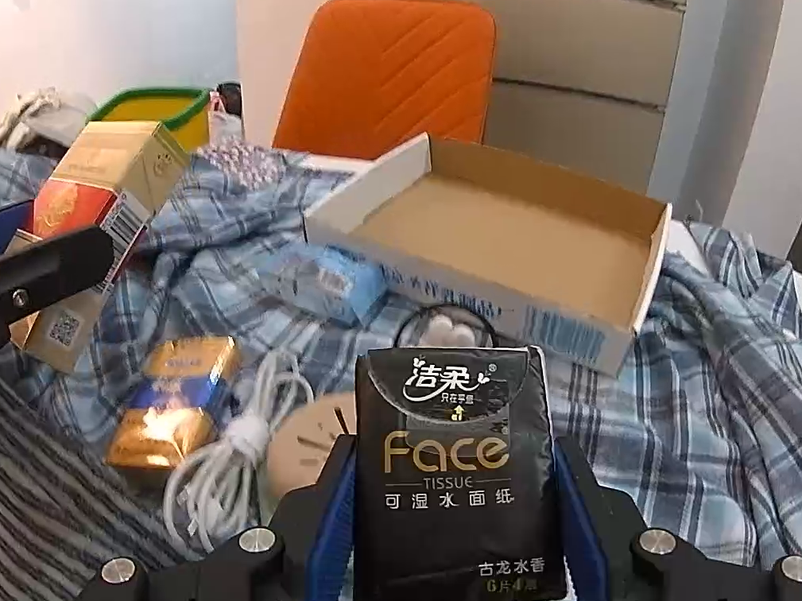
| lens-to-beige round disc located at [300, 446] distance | 0.202 m |
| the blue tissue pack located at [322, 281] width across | 0.044 m |
